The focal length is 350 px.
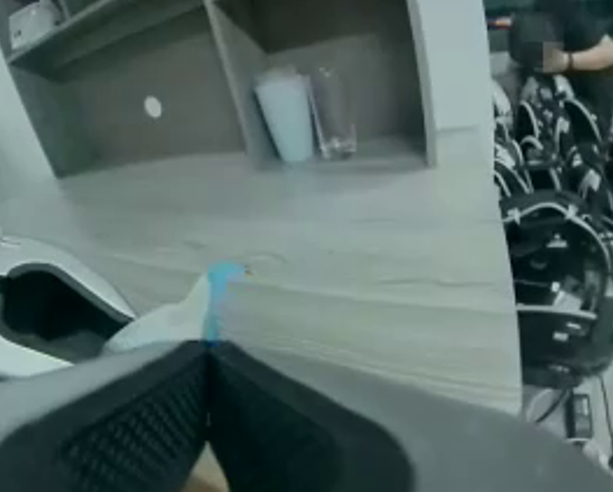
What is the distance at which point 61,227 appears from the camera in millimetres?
513

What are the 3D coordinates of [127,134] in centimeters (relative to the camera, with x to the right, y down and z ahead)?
(-43.5, -26.5, 75.3)

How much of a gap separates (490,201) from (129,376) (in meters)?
0.38

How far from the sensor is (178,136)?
708 millimetres

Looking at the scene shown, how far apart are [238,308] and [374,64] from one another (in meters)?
0.41

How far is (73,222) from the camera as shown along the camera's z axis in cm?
51.7

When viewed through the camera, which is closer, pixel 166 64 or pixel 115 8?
pixel 115 8

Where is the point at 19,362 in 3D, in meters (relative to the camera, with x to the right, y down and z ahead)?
(-0.144, 0.071, 0.149)

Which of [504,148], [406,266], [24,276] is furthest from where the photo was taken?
[504,148]

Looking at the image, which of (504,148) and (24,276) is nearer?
(24,276)

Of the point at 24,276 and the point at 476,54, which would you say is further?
the point at 476,54

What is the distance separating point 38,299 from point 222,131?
543 millimetres

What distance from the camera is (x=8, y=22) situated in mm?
532

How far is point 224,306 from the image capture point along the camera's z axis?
0.32 meters

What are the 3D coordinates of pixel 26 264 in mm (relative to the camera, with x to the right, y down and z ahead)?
(-172, 20, 180)

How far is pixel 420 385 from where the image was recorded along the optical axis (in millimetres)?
229

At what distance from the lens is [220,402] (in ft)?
0.35

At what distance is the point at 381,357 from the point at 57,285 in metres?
0.22

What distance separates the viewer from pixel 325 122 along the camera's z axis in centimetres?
51.2

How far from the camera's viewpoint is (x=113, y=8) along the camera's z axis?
45.8 cm

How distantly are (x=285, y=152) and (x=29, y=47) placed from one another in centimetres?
62.0

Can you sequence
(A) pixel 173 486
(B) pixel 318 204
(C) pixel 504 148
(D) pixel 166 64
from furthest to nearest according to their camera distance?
(C) pixel 504 148 > (D) pixel 166 64 > (B) pixel 318 204 > (A) pixel 173 486

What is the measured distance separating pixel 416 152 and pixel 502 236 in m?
0.21
